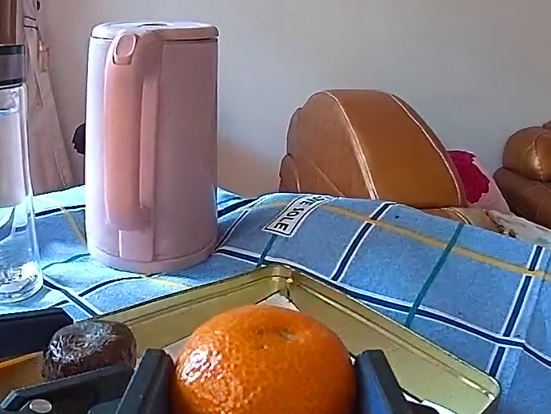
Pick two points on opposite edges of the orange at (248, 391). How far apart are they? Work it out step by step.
Physical size ≈ 4.2 cm
Opposite edges: (171, 391), (355, 391)
Size in pixels = 355 - 171 = 184 px
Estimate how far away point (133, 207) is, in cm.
38.1
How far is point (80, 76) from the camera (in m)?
2.390
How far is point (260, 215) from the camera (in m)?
0.515
